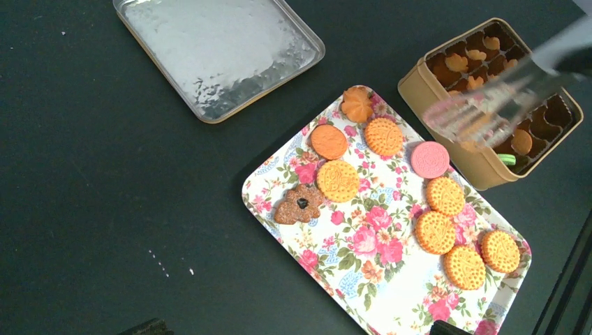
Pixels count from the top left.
Q: width of the pink cookie at (x=430, y=158)? In centimetres, please.
A: 4.6
Q: Could you work out the distance between the floral tray at (x=356, y=249) and the pink cookie at (x=430, y=158)? In centimetres, please.
A: 14.5
Q: Find the depth of the orange swirl cookie at (x=338, y=179). In centimetres, please.
A: 32.9
Q: Please report the distance between the lens and the pink cookie at (x=430, y=158). In centimetres, please.
A: 36.3
Q: How wide is the orange swirl cookie at (x=338, y=179) where the fingers would close on it? In centimetres, please.
A: 4.8
